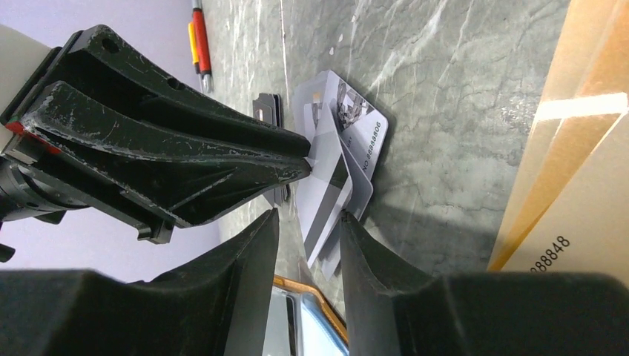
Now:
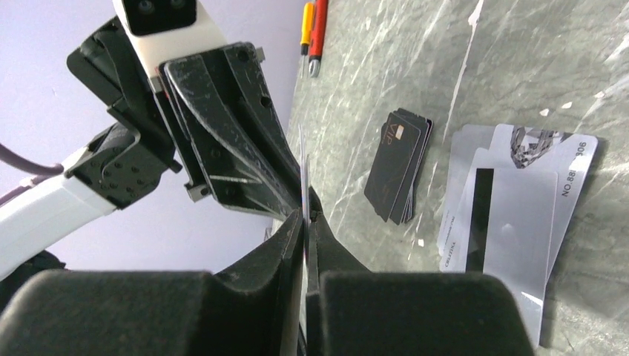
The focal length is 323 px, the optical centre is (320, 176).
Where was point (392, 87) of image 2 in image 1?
[253, 76]
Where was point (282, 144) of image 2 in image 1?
moved
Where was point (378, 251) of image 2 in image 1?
[281, 239]
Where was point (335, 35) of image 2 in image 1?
[214, 45]
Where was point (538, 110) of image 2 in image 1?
[328, 51]
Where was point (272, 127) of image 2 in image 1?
moved
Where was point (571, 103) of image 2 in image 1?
[342, 35]
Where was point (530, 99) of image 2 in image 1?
[322, 43]
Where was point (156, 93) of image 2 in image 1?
moved
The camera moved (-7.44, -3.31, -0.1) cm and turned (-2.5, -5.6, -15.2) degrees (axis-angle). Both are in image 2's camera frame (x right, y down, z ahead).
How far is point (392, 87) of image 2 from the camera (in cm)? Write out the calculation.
Same point in image 1: (253, 76)
Lens distortion: small
With the camera's turn undone = (253, 76) rotated by (2.5, 5.6, 15.2) degrees = (315, 52)
Disparity in x = 315 − 392 = -77 px
Pixels from centre = 315 − 320 = -5 px
Depth = (focal length × move right − pixels from centre × move ahead) ÷ disparity = (323 × (-7.44) − (-5) × (-0.1)) ÷ (-77) = (-2403.12 − 0.5) ÷ (-77) = -2403.62 ÷ (-77) = 31.2 cm
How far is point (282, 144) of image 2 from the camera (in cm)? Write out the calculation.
Same point in image 1: it moved, so can't triangulate
Depth ≈ 19.7 cm
